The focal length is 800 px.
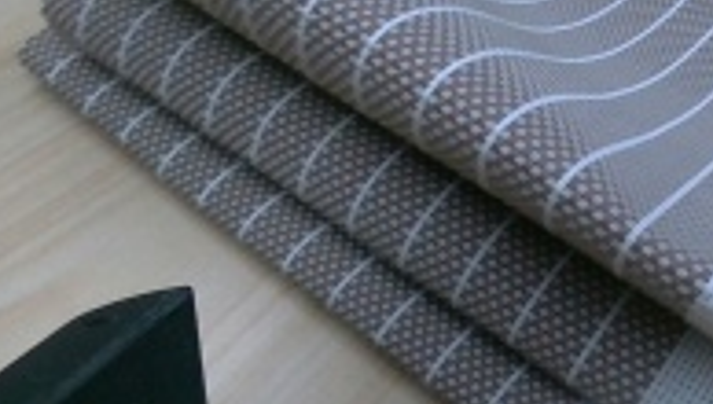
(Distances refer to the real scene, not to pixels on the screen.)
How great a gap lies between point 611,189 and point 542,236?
2.8 cm

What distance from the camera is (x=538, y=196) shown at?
0.120 m

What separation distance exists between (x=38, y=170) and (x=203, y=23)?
55 millimetres

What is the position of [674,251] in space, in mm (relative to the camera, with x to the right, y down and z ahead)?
(45, 7, 108)

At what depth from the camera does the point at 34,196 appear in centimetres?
19.6

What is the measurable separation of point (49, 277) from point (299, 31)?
0.263ft

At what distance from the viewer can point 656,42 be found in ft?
0.689

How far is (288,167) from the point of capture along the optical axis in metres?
0.164

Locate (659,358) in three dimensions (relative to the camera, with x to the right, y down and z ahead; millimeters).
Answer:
(52, 27, 129)

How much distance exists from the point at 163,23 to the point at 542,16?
9.6 cm

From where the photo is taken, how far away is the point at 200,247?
18.4cm

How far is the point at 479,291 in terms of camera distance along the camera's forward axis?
0.471ft

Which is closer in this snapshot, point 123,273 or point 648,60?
point 123,273

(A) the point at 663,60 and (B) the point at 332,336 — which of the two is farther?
(A) the point at 663,60

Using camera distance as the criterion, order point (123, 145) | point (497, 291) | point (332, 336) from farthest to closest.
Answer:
point (123, 145), point (332, 336), point (497, 291)

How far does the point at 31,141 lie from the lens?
0.206m

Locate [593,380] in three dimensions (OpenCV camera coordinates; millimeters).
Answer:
(41, 31, 133)

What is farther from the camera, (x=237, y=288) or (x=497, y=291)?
(x=237, y=288)

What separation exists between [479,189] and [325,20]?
41mm

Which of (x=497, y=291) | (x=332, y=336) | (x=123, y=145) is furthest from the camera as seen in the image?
(x=123, y=145)

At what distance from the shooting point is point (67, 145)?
20.4cm

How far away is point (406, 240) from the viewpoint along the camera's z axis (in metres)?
0.152
